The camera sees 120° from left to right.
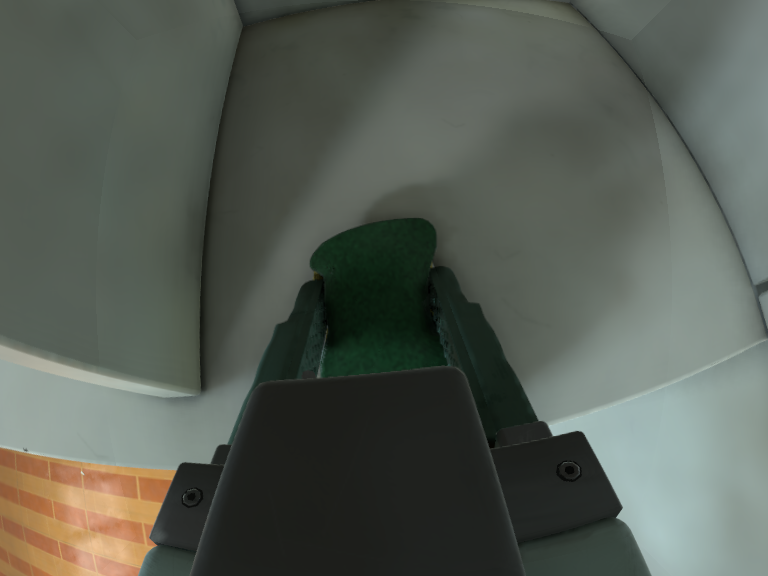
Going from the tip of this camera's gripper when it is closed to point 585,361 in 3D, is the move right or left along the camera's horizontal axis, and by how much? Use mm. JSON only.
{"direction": "right", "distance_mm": 105}

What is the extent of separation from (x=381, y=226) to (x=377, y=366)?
6.1cm

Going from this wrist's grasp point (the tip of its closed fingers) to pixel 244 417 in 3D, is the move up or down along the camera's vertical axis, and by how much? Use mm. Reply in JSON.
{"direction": "down", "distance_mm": 16}

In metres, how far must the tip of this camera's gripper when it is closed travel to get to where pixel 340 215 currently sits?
0.057

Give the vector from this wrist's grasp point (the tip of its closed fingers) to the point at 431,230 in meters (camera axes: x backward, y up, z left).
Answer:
(0.009, 0.026, -0.024)

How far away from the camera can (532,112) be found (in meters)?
0.224

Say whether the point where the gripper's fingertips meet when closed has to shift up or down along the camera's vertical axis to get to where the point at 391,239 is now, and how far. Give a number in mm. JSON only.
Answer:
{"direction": "up", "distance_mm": 22}

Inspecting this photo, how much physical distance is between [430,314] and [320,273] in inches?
2.01

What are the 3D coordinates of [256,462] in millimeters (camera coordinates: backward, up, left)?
(-37, -20, 14)

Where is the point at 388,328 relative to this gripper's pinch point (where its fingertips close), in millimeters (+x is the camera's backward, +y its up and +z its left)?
(24, -15, -5)

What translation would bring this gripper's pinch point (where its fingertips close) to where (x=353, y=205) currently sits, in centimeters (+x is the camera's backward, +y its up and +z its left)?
(-3.4, 4.7, 1.4)

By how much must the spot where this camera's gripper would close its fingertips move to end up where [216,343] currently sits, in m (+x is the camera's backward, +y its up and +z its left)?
(-0.010, -0.029, 0.086)

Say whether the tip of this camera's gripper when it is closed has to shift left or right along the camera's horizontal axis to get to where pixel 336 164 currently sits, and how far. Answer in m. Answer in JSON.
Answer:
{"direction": "left", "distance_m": 0.026}

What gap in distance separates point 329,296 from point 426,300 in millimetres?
41

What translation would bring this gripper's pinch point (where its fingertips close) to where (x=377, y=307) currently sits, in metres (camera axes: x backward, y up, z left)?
(0.021, -0.007, 0.000)

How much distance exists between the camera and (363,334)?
144 mm

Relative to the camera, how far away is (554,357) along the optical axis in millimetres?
167

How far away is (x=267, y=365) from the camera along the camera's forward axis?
10.7 cm

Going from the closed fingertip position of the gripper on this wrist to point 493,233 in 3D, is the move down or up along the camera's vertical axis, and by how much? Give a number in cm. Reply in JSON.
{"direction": "up", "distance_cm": 3.0}

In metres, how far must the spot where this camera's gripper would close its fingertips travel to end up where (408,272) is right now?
0.022
